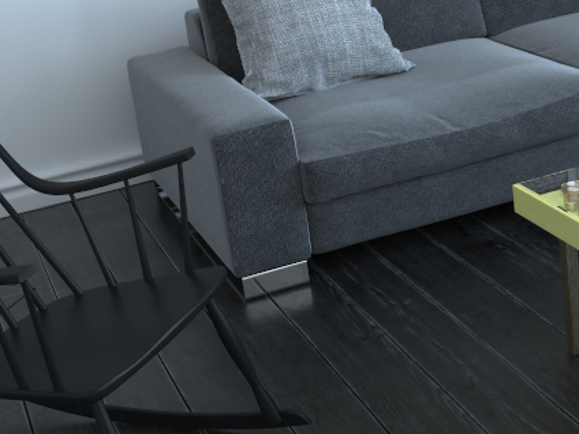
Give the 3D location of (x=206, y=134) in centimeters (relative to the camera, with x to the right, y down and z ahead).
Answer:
(-21, -22, 311)

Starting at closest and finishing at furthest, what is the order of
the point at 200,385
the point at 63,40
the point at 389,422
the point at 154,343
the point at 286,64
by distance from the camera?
1. the point at 154,343
2. the point at 389,422
3. the point at 200,385
4. the point at 286,64
5. the point at 63,40

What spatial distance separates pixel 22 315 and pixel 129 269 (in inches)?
14.0

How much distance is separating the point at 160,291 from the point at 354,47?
4.46 feet

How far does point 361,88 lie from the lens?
11.8 feet

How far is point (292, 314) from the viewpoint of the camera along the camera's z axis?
3144 millimetres

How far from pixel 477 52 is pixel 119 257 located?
1282mm

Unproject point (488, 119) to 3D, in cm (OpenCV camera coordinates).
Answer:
(54, -27, 331)

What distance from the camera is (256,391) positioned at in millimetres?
2577

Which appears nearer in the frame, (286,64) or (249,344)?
(249,344)

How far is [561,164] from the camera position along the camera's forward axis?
3.44 metres

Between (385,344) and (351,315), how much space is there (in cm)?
18

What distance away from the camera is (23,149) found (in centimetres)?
407

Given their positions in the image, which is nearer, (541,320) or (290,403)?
(290,403)

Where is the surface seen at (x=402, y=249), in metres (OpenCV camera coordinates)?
(0.32, 0.09, 3.43)

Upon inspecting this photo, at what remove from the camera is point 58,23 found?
3.98 m

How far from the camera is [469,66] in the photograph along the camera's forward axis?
143 inches

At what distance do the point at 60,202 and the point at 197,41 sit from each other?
0.77 m

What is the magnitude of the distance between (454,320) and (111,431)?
1.11 m

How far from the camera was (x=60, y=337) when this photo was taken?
240 centimetres

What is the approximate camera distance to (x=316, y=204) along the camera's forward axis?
10.6 feet

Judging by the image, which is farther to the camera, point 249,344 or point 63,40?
point 63,40

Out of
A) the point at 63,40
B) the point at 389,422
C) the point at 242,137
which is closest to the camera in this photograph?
the point at 389,422
